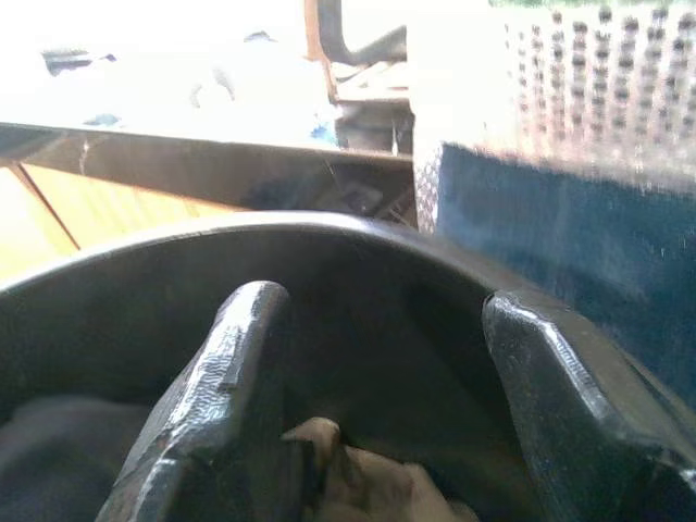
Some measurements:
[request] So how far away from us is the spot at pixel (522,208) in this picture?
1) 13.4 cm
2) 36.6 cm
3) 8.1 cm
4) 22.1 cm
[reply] 4)
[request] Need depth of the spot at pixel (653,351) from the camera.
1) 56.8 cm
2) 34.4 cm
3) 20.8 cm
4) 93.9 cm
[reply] 3)
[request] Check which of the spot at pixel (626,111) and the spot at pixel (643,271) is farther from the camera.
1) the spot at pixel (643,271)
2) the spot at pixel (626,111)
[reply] 1)
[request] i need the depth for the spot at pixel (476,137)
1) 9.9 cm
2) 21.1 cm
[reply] 2)
